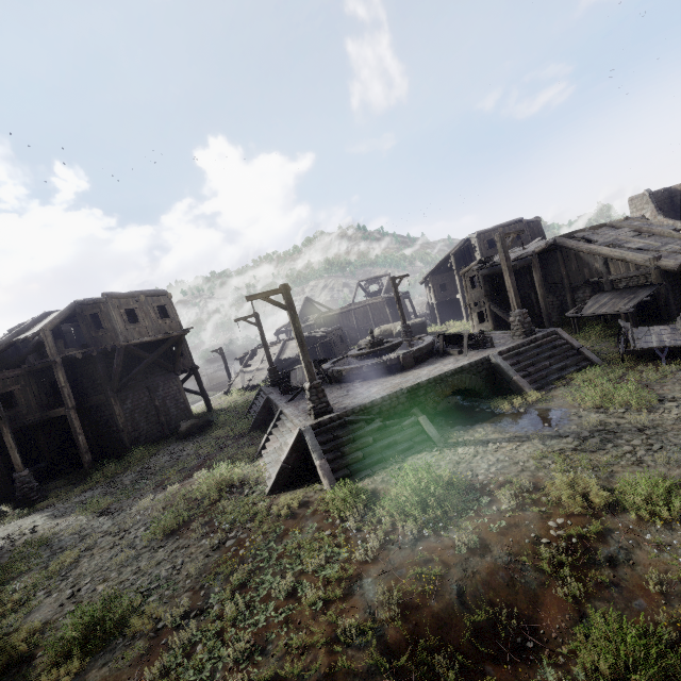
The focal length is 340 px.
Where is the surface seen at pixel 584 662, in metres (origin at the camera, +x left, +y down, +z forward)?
(-3.20, 4.22, 4.47)

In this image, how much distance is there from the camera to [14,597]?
344 inches

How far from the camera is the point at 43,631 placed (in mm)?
7344

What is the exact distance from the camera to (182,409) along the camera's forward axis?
24.8 m

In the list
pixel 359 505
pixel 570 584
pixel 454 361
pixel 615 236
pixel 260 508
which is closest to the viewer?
pixel 570 584

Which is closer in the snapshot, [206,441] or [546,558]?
[546,558]

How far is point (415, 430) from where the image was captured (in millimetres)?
11203

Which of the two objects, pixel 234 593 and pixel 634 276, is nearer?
pixel 234 593

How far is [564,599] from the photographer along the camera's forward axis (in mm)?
5410

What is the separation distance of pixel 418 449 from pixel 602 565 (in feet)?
17.9

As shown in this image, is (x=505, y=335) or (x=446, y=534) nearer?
(x=446, y=534)

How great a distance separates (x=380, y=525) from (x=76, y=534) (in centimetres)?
1105

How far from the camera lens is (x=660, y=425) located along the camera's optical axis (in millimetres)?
8484

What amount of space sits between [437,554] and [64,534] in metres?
12.8

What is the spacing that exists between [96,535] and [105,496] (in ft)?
15.4

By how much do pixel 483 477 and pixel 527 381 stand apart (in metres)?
5.97

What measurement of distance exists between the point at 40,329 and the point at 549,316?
2925 centimetres

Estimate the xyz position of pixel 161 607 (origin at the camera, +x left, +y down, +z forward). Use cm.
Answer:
(373, 554, 707)

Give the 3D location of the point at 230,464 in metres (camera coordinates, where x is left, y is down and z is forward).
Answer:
(4.31, 4.85, 13.32)

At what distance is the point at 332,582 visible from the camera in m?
6.44

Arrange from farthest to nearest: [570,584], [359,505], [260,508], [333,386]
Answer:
[333,386] > [260,508] > [359,505] > [570,584]

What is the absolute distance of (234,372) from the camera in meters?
60.0

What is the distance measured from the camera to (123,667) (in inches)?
231
